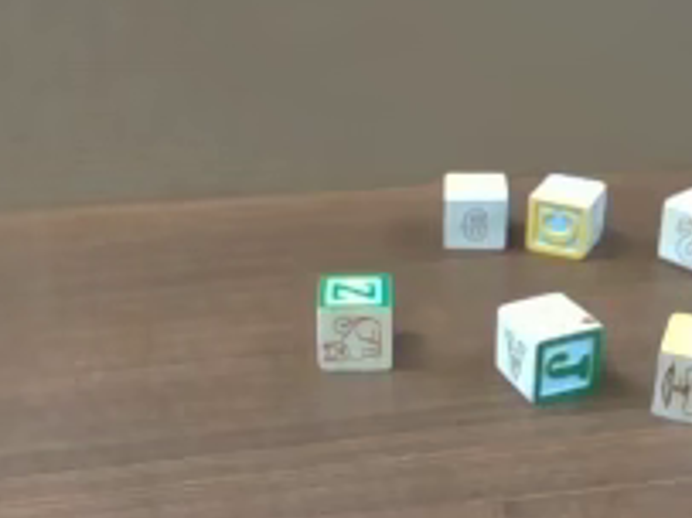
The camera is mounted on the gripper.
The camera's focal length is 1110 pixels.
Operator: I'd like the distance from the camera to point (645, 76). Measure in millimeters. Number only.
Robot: 624
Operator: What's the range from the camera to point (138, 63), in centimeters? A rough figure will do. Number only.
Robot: 59
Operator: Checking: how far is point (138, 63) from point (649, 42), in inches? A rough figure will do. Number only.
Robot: 11
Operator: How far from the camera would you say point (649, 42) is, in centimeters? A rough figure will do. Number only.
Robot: 62
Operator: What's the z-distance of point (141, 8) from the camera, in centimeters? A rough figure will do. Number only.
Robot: 58
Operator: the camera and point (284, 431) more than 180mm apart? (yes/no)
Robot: yes
